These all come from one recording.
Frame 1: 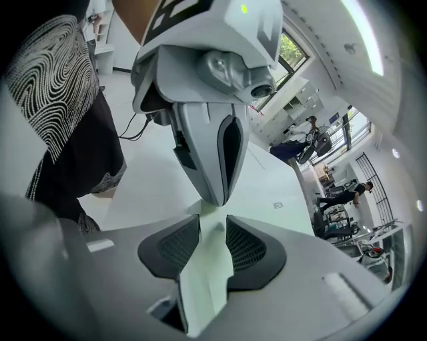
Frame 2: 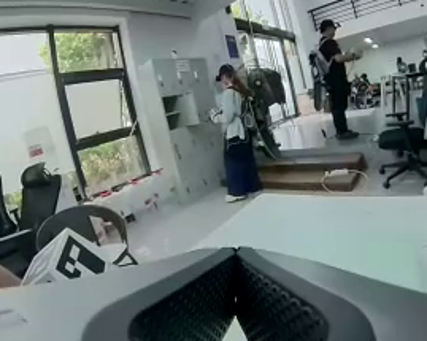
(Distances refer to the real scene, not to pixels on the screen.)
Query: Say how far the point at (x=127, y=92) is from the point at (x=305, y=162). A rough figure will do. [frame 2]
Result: 258 cm
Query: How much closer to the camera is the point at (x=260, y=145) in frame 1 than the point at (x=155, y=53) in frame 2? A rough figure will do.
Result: 80 cm
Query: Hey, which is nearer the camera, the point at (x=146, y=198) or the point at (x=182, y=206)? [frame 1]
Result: the point at (x=146, y=198)
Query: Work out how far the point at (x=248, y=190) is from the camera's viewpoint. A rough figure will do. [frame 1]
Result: 25 cm
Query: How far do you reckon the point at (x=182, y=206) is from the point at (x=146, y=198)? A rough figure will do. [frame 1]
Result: 6 cm
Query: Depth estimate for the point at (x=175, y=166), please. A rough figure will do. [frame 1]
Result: 19 cm
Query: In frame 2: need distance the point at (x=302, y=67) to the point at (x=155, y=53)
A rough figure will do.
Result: 343 cm
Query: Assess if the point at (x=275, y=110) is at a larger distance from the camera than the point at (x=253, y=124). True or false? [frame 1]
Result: false
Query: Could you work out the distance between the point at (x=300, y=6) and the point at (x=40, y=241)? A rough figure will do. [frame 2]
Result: 609 cm
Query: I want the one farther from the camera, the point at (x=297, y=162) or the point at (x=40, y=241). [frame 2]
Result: the point at (x=297, y=162)
